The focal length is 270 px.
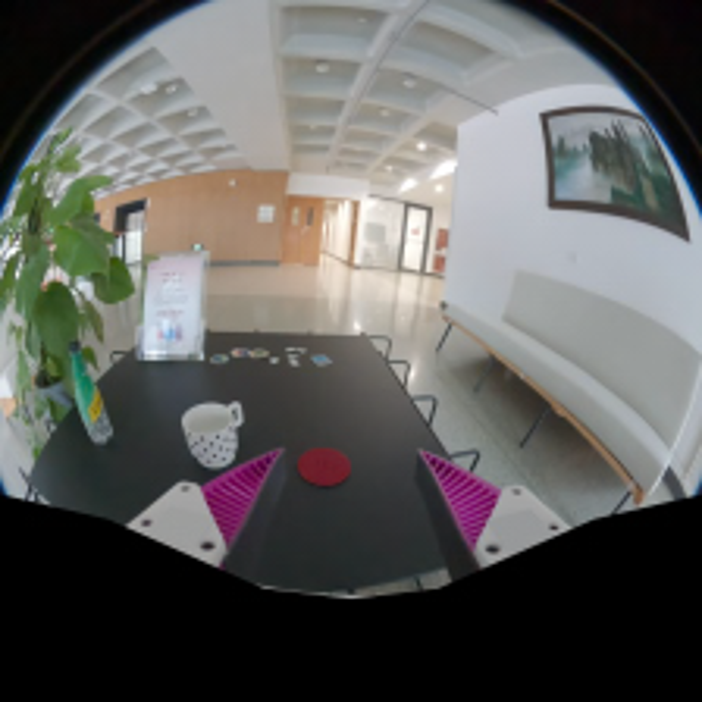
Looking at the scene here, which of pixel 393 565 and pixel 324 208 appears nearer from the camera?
pixel 393 565

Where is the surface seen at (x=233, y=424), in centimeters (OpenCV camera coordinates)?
(-18.4, 11.6, 39.0)

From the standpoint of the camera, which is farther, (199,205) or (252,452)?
(199,205)

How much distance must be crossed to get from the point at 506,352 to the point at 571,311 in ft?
2.26

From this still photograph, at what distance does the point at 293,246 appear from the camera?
7022 millimetres

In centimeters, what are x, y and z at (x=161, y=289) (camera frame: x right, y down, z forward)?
(-59.1, -18.8, 68.5)

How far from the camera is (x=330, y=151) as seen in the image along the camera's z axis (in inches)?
193.70

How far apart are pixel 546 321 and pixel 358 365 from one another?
1.61 metres

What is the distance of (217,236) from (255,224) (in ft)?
3.58

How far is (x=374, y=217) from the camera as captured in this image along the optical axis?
6.74 meters

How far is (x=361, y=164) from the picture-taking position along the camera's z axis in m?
5.87

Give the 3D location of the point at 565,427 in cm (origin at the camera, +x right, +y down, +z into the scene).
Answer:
(125.7, 45.5, 118.0)

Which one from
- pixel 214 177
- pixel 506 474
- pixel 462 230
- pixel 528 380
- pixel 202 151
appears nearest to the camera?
pixel 506 474

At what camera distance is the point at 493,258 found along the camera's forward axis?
262.3cm

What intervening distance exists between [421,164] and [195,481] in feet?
23.15

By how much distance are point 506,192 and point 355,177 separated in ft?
18.49

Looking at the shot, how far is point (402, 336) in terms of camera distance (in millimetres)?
2465

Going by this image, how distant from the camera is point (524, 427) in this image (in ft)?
3.91

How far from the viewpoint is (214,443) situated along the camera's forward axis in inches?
14.08

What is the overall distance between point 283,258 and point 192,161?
384.6 centimetres

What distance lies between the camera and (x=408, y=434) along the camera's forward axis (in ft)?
1.79

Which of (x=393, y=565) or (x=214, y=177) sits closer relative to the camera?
(x=393, y=565)

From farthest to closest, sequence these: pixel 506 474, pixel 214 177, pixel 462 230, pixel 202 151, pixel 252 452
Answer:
pixel 214 177, pixel 202 151, pixel 462 230, pixel 506 474, pixel 252 452
